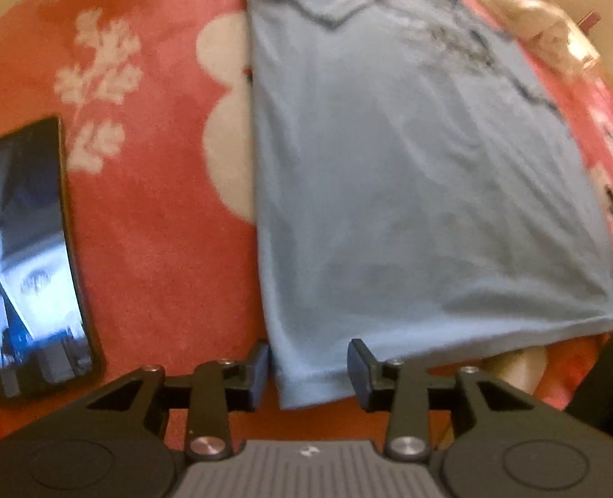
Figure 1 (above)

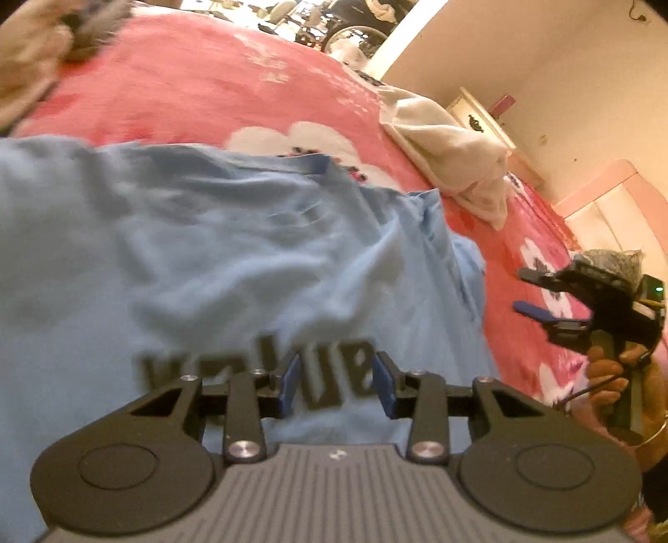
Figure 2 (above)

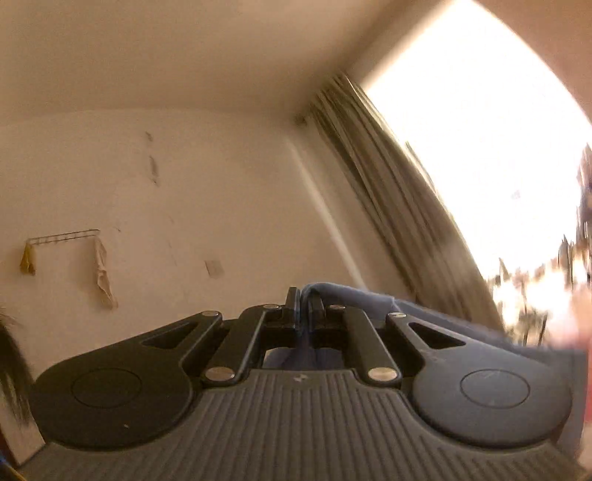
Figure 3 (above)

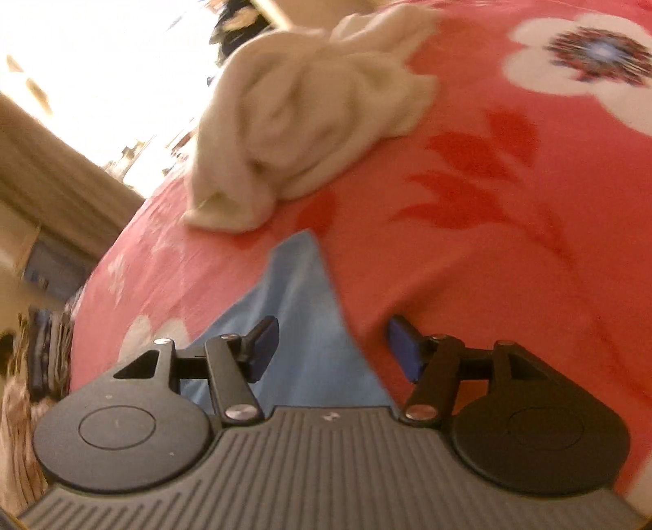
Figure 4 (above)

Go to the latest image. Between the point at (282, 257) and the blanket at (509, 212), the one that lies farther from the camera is the point at (282, 257).
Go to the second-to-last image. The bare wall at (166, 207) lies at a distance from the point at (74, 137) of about 36.9 inches.
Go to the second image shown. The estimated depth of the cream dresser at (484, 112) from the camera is 45.9 inches.
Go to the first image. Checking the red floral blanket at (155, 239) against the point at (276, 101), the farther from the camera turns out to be the point at (276, 101).
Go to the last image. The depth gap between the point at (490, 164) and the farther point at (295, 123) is 2.6 inches.
